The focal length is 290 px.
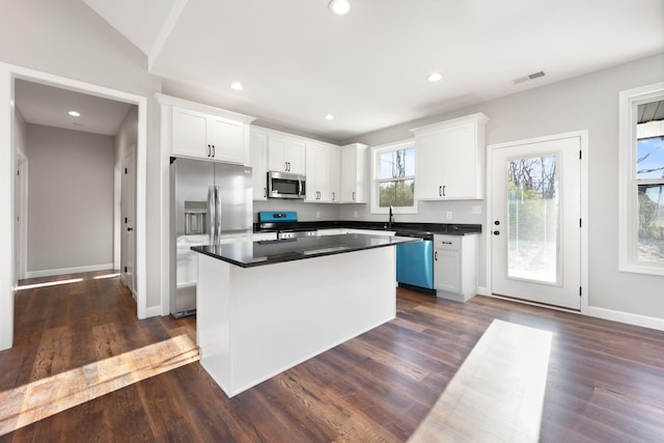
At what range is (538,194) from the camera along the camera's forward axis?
3549mm

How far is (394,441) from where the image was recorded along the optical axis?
57.2 inches

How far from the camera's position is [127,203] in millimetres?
4539

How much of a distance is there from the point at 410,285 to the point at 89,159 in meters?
6.51

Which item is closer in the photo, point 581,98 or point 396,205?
point 581,98

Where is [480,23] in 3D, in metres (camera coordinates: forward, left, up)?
(2.36, -1.22, 1.62)

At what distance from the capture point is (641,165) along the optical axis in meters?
2.94

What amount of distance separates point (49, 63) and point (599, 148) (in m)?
5.59

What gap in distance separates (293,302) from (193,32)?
2.42 meters

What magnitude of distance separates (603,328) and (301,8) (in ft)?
13.2

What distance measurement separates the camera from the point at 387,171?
5383 millimetres

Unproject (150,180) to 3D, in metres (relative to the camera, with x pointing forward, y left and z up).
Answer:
(3.26, 2.04, 0.47)

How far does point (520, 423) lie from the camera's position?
1580mm

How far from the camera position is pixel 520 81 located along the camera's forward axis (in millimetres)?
3406

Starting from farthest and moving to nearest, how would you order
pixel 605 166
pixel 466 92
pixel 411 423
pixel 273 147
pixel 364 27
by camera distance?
1. pixel 273 147
2. pixel 466 92
3. pixel 605 166
4. pixel 364 27
5. pixel 411 423

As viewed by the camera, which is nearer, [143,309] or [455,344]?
[455,344]

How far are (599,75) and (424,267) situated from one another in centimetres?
290

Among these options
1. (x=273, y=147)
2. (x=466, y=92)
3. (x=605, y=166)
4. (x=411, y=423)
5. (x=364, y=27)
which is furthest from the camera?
(x=273, y=147)

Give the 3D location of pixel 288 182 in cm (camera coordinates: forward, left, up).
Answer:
(488, 73, 67)

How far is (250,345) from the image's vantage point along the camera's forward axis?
1.91 meters

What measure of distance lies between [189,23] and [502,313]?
420 centimetres

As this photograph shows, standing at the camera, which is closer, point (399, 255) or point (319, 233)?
point (399, 255)

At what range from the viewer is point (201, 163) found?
330 cm
